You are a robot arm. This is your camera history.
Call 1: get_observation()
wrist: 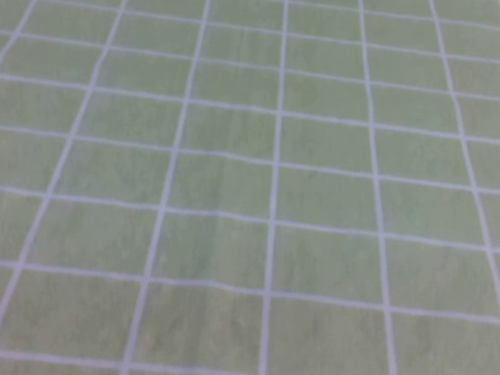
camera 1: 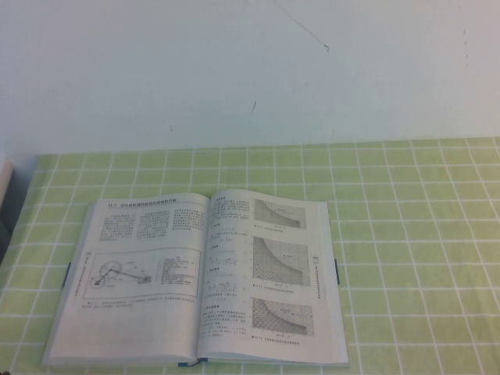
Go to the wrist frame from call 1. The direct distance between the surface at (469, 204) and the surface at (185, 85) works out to 158 mm.
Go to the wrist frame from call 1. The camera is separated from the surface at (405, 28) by 474 mm.
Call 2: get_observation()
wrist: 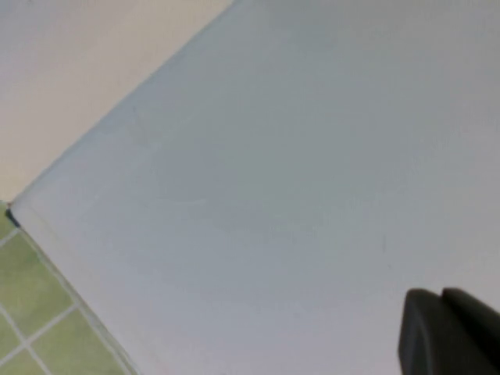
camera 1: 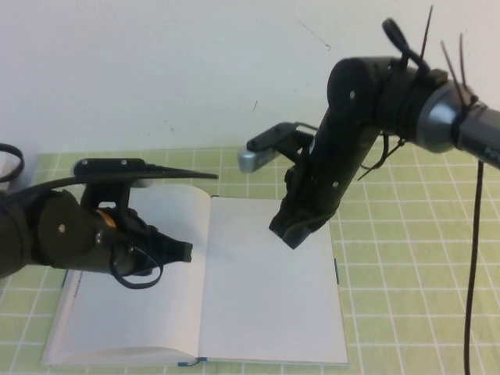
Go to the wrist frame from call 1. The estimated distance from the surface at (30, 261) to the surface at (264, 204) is 103 mm.
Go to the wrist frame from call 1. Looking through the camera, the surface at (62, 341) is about 279 mm away.
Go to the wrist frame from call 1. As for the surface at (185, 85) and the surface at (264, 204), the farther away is the surface at (185, 85).
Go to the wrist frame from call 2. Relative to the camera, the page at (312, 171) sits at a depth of 197 mm.
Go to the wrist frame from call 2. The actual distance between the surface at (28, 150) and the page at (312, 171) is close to 139 mm.
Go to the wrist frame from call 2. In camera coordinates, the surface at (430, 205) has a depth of 189 mm.
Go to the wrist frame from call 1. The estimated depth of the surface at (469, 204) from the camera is 358 mm.
